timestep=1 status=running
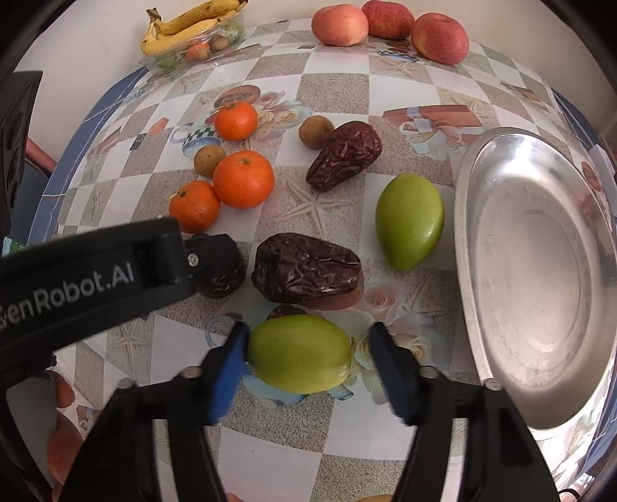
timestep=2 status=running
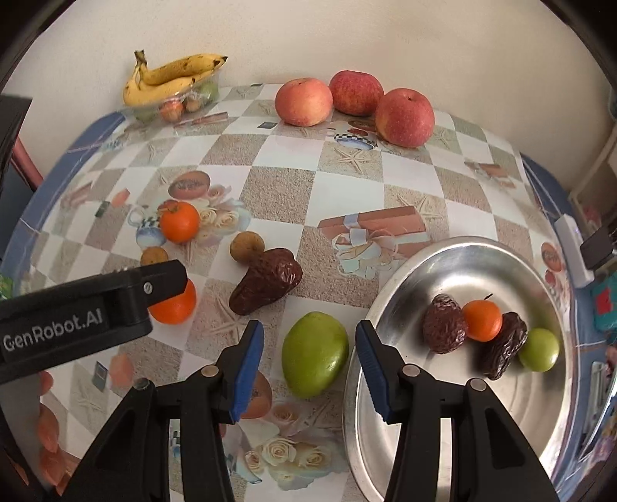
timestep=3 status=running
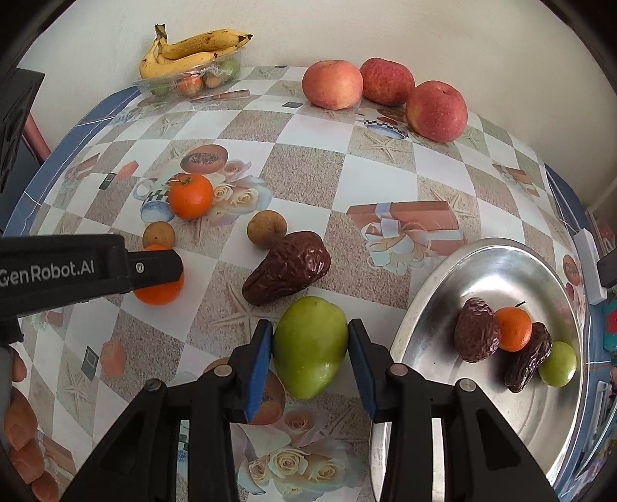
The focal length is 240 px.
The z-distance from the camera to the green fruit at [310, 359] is ten centimetres.
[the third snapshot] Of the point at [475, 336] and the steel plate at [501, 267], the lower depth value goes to the point at [475, 336].
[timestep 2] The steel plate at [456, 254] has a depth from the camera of sixteen centimetres.
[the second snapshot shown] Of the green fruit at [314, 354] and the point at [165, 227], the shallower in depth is the green fruit at [314, 354].
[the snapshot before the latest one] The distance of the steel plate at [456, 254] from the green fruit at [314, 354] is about thirteen centimetres.
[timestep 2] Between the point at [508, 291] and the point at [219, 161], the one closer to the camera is the point at [508, 291].
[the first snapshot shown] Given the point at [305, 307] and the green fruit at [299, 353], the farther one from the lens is the point at [305, 307].
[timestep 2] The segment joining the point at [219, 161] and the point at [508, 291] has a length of thirty-two centimetres.
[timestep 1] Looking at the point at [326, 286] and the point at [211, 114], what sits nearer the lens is the point at [326, 286].
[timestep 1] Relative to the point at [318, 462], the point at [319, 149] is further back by five centimetres.
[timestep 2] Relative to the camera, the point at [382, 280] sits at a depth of eighteen centimetres.
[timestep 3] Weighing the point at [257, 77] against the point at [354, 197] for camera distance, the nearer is the point at [354, 197].
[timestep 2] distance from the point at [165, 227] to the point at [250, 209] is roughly eight centimetres
